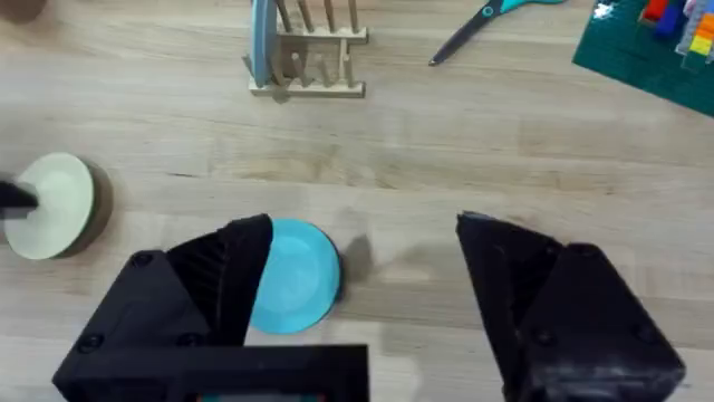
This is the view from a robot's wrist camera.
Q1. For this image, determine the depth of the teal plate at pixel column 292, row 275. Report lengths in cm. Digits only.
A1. 41.5

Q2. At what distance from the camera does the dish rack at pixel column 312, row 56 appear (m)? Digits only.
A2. 0.465

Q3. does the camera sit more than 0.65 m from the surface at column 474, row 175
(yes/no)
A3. no

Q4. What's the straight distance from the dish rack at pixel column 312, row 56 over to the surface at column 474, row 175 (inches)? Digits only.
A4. 8.9

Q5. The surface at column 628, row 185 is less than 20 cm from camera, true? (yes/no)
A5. no

